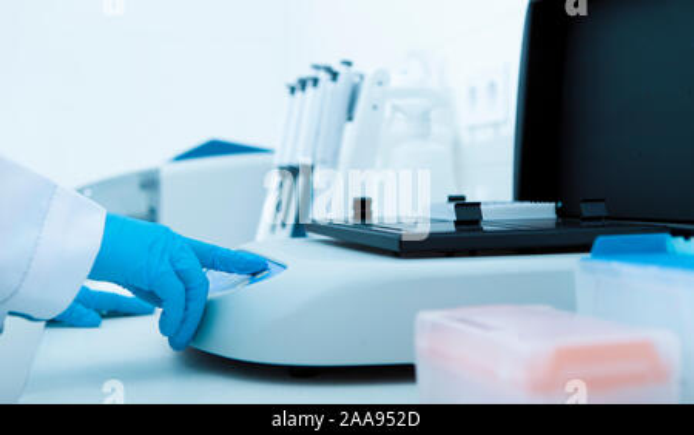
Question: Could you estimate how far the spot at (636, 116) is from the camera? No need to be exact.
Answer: 102 centimetres

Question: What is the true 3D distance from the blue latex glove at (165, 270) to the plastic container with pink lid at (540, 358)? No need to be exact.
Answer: 41 centimetres

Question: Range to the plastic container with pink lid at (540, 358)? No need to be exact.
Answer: 53 centimetres

